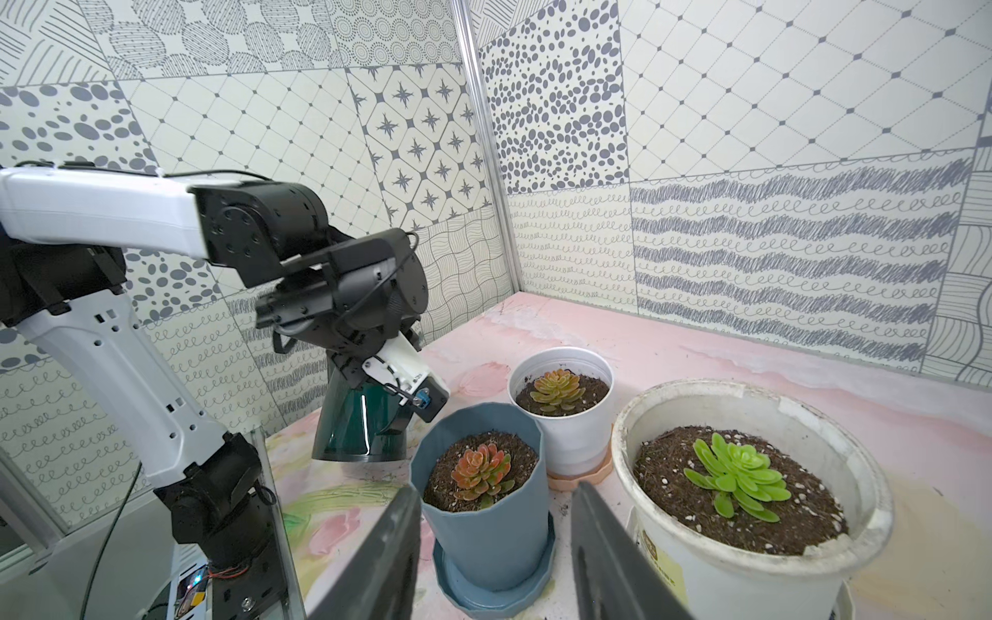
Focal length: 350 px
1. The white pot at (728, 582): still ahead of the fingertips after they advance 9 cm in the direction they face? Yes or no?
No
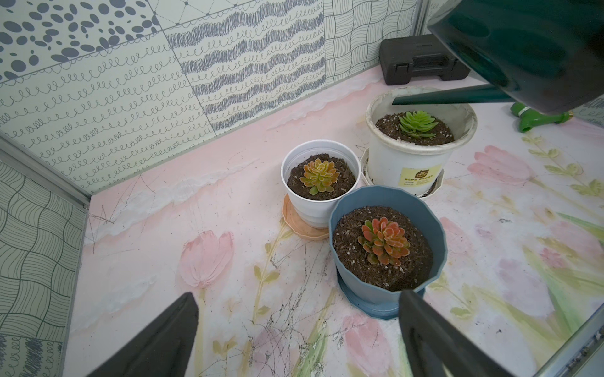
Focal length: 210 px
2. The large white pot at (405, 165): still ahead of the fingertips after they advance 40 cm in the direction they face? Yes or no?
No
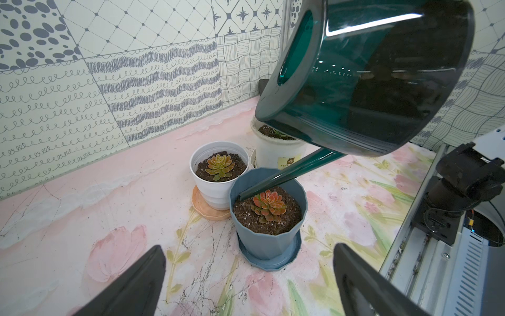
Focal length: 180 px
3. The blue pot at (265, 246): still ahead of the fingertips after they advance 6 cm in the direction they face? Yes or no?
Yes
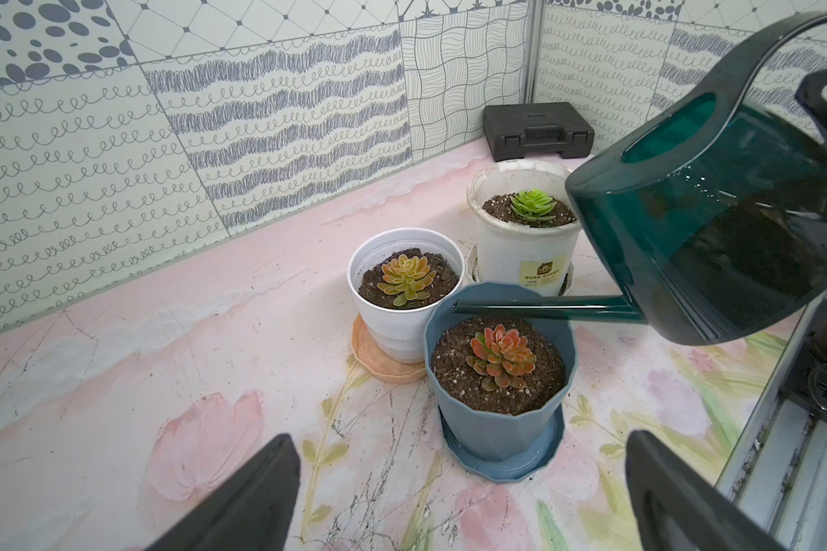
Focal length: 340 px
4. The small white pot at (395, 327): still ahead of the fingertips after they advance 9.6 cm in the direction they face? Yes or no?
Yes
